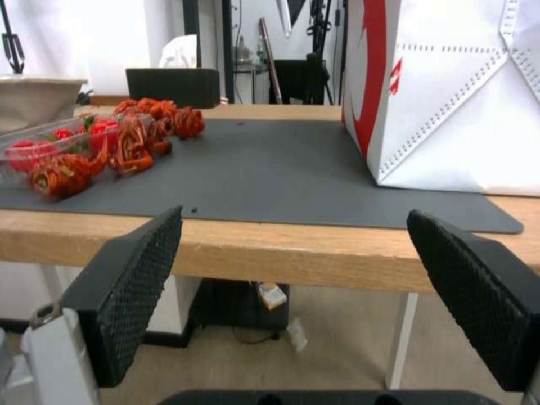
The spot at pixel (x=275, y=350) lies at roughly 109.2 centimetres from the camera.
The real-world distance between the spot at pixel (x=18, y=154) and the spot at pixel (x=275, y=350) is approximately 100.6 centimetres.
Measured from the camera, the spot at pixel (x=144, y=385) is 97.4 centimetres away.
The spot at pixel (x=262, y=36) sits 248.6 centimetres from the camera.
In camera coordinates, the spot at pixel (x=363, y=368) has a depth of 102.6 centimetres.
